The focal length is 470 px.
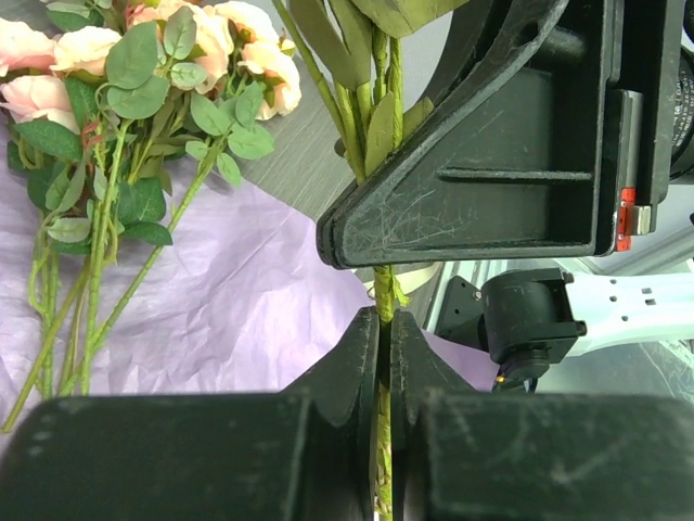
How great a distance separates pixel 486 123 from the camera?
5.20 inches

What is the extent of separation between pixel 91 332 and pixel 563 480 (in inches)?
13.74

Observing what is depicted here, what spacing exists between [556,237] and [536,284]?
267 mm

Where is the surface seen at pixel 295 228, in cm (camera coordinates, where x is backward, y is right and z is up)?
(-46.7, -4.9, 3.1)

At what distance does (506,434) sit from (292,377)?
38.1 centimetres

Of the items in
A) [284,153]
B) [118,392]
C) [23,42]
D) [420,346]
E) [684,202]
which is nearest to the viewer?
[420,346]

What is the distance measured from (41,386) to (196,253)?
0.478 ft

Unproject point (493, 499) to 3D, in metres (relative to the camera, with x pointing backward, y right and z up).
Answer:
(-0.029, 0.009, -0.015)

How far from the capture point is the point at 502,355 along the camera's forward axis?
0.386m

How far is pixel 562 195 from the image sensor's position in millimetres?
139

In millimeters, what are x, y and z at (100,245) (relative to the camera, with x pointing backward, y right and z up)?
(-334, -167, 10)

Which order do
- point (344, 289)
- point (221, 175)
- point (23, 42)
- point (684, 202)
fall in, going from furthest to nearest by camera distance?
point (684, 202) > point (344, 289) > point (221, 175) > point (23, 42)

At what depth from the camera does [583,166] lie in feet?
0.440

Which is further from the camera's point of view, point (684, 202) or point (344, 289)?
point (684, 202)

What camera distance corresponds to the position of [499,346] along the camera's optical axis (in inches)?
15.19

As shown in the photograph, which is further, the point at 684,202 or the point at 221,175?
the point at 684,202

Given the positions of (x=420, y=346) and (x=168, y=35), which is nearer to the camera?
(x=420, y=346)

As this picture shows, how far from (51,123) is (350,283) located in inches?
10.75

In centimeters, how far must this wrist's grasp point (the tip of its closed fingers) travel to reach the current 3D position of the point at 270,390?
25.9

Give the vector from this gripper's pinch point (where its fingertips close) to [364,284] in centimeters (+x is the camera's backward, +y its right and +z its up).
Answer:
(-33.4, 0.9, -0.6)

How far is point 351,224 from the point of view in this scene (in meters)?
0.117

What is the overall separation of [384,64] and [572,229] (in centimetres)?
7.4

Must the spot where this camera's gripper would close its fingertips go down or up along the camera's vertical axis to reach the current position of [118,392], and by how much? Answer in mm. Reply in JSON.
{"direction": "down", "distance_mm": 71}

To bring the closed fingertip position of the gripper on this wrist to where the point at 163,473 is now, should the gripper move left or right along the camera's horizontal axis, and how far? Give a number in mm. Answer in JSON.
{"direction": "left", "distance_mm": 23}

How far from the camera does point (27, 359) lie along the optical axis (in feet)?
1.036

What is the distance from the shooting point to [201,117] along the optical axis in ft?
1.415

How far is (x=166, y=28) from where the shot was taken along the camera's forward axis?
37.1 centimetres
